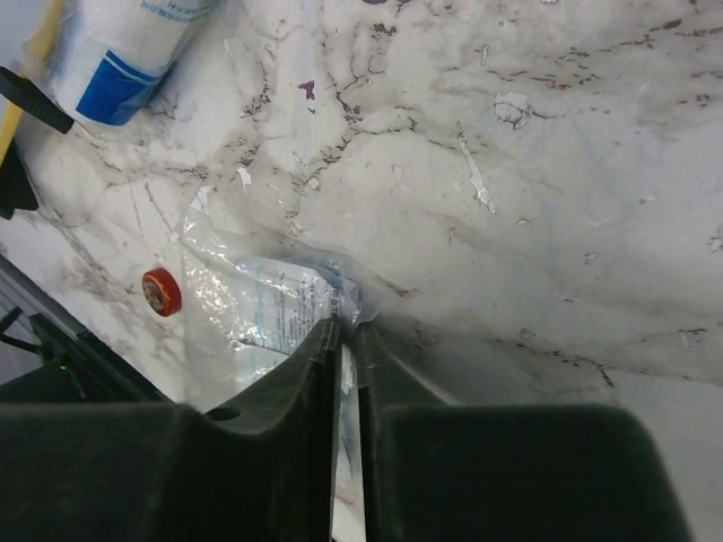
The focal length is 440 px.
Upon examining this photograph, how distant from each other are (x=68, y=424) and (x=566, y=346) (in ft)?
0.348

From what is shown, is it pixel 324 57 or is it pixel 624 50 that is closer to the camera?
pixel 624 50

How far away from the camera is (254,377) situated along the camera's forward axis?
7.75 inches

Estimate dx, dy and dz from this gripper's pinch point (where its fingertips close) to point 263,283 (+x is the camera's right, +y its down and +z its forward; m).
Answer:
(-0.033, -0.016, 0.023)

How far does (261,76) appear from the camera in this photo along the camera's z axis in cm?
14.1

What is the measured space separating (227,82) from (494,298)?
0.114 metres

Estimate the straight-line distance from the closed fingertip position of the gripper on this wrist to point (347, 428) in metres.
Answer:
0.051

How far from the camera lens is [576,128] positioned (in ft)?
0.301

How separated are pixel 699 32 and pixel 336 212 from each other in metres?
0.097

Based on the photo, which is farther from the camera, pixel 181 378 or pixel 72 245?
pixel 72 245

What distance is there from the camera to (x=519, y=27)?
0.300 feet

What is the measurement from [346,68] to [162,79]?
3.72 inches

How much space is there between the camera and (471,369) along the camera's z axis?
0.131 meters

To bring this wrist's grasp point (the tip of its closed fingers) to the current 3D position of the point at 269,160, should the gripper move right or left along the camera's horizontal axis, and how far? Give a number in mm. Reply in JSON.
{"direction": "left", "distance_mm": 27}

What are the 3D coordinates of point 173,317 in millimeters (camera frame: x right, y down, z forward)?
(-106, 24, 245)

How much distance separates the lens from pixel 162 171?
198mm

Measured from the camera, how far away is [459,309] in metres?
0.126

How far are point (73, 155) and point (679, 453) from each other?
0.303m

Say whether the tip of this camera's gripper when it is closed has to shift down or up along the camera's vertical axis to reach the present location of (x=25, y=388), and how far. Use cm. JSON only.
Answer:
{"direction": "down", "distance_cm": 7.3}

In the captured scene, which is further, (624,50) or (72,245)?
(72,245)

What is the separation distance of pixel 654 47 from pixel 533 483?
3.34 inches

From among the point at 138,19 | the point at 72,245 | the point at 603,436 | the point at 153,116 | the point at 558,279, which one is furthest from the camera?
the point at 72,245

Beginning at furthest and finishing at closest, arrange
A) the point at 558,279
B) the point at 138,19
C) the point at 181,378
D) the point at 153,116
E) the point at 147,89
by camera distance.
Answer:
the point at 181,378, the point at 153,116, the point at 147,89, the point at 138,19, the point at 558,279

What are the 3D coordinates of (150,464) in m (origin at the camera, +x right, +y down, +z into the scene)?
(-0.016, 0.014, 0.032)

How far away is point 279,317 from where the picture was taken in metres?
0.172

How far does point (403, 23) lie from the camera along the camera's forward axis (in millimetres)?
106

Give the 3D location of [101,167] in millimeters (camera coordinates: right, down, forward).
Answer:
(-141, -57, 235)
